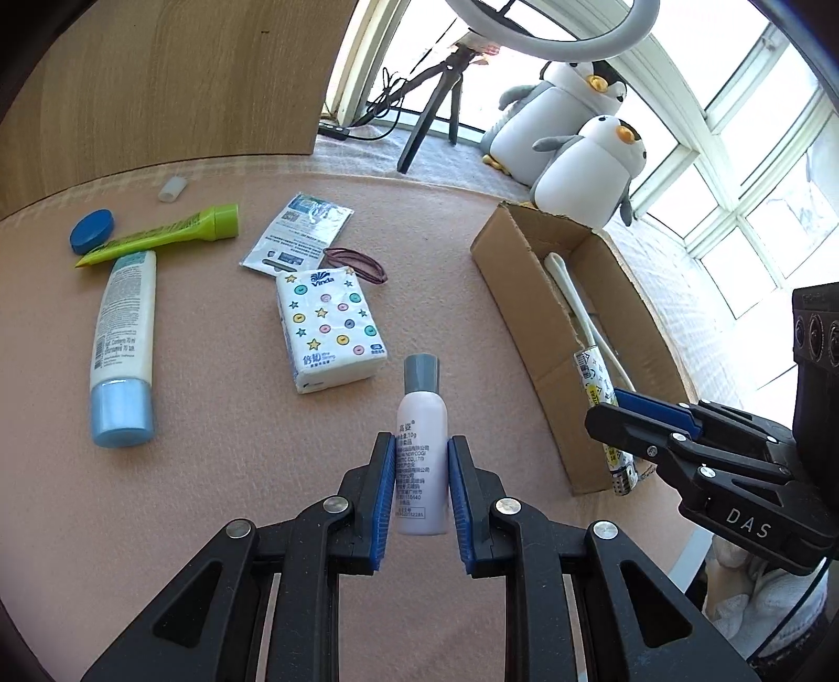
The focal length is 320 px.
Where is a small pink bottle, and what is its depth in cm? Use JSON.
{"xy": [421, 420], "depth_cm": 11.7}
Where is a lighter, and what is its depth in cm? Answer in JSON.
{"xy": [595, 378], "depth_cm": 15.0}
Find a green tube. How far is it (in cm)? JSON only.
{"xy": [168, 234], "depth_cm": 17.1}
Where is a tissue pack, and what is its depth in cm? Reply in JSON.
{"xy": [328, 331], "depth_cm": 18.0}
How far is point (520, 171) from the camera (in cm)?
45.7
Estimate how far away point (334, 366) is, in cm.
17.3
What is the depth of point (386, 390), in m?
0.207
